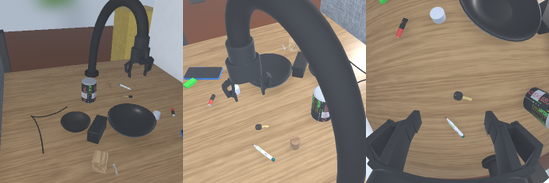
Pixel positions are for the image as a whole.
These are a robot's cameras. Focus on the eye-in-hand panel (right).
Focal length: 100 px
Does the robot need to move its hand up or down, as its camera sees things, to point at the battery? up
If I want the fingers aimed exactly at the cylinder near 437,15, how do I shift them without going forward in metres? Round it. left: 0.03 metres / up: 0.15 metres
If I wanted my jaws lined up with the can near 544,106, how far would I slide sideways in metres? Round it. right: 0.19 metres
I'm teleoperating. How do I nudge the gripper in its own frame to get to the bowl near 500,6 in metres? Round it. right: 0.11 metres / up: 0.20 metres / forward: 0.13 metres
